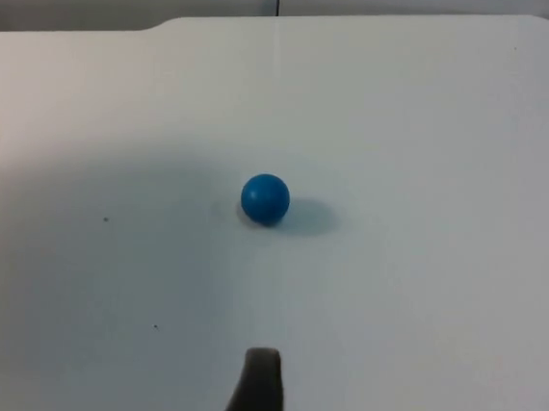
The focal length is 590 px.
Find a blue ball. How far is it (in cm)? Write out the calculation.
Pixel: (265, 194)
Edge pixels: (248, 181), (282, 216)
Apparent size = sqrt((282 - 248)**2 + (216 - 181)**2) = 49 px
Physical size ~ 4.3 cm
Distance = focal length * physical size / apparent size = 590 * 4.3 / 49 = 51.8 cm
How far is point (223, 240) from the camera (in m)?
0.515
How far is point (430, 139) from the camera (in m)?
0.605
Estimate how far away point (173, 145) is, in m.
0.592
